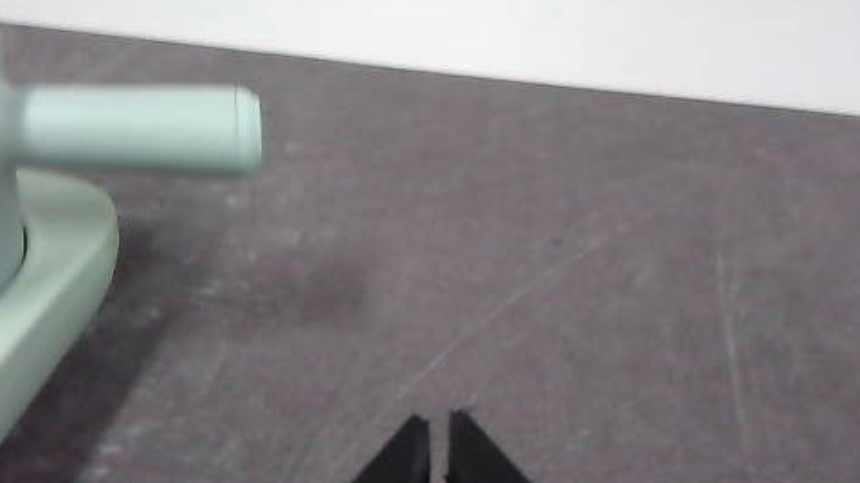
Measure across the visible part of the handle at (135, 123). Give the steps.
Real size ≈ 2.7 cm
Endpoints: (135, 87), (135, 166)
Apparent size = 166 - 87 = 79 px
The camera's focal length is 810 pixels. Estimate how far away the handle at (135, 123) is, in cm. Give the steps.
Depth = focal length * real size / apparent size = 810 * 2.7 / 79 = 27.7 cm
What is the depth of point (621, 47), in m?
0.709
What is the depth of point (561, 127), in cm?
64.0
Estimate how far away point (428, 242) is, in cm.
45.9
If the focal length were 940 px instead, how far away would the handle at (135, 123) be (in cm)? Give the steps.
Depth = focal length * real size / apparent size = 940 * 2.7 / 79 = 32.1 cm
